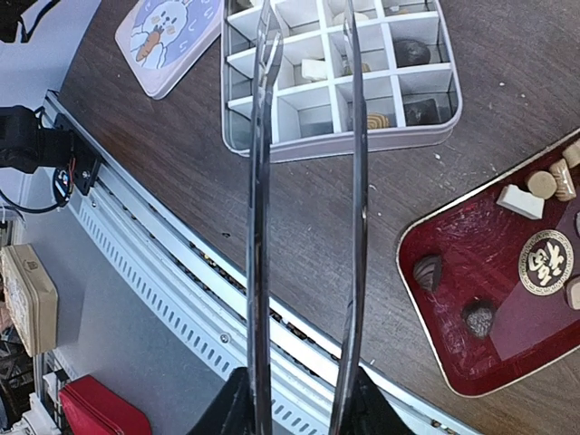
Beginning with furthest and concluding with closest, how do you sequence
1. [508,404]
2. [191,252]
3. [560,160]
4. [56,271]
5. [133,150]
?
[56,271]
[133,150]
[191,252]
[508,404]
[560,160]

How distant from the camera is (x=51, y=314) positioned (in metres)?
0.447

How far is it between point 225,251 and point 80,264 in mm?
299

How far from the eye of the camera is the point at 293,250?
28.0cm

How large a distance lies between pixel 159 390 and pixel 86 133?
40.4 cm

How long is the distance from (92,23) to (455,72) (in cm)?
60.2

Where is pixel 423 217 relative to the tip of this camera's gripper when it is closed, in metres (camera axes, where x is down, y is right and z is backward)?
(-0.052, 0.096, -0.127)

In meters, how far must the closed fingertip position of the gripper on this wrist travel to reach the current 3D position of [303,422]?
0.253

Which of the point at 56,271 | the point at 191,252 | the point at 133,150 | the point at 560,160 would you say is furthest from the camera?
the point at 56,271

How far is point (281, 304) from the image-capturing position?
28.7 centimetres

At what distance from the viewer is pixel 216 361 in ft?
1.034

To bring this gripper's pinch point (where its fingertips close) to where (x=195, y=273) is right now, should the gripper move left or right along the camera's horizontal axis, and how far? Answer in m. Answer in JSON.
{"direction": "left", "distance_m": 0.111}

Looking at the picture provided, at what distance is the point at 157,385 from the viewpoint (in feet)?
1.175

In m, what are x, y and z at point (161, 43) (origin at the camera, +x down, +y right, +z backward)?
(-0.221, -0.171, -0.327)

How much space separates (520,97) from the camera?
199mm

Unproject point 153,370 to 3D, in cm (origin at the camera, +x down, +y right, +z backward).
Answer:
(21.4, -19.5, -35.8)

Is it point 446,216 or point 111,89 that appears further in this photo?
point 111,89

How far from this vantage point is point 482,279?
0.711ft

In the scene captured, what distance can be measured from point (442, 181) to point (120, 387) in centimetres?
54.0

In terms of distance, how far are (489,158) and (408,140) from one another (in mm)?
76

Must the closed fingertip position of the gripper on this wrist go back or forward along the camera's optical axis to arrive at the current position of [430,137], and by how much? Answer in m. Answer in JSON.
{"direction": "forward", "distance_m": 0.111}

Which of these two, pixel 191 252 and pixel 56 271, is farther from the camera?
pixel 56 271

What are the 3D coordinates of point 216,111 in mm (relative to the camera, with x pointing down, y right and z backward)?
(-109, -83, -306)

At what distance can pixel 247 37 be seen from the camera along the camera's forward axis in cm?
26.2

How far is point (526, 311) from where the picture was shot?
0.201 m

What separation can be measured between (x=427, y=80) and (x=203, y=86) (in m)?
0.234

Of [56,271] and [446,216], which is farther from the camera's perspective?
[56,271]
